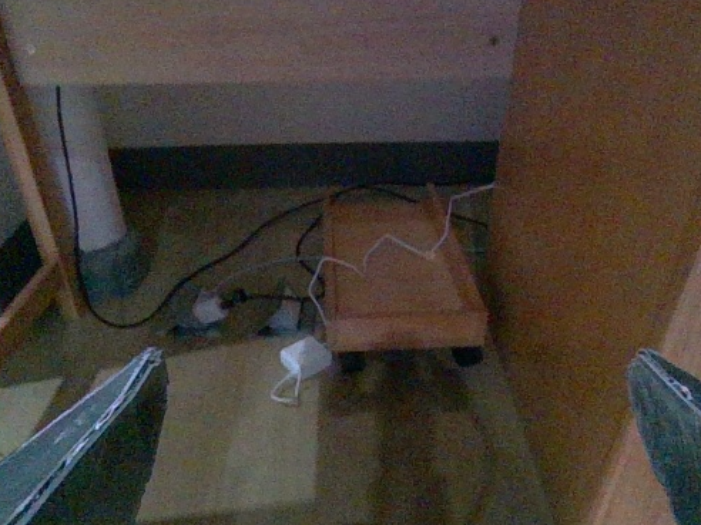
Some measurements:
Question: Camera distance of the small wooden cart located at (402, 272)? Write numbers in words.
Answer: one hundred four centimetres

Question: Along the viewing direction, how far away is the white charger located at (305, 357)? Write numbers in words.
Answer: eighty-nine centimetres

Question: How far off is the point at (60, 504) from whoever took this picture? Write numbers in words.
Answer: seven centimetres

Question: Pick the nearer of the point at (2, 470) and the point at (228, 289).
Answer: the point at (2, 470)

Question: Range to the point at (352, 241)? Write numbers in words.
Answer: one hundred thirteen centimetres

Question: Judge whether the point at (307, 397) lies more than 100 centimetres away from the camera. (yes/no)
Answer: no

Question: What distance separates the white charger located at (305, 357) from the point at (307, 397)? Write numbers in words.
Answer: seven centimetres

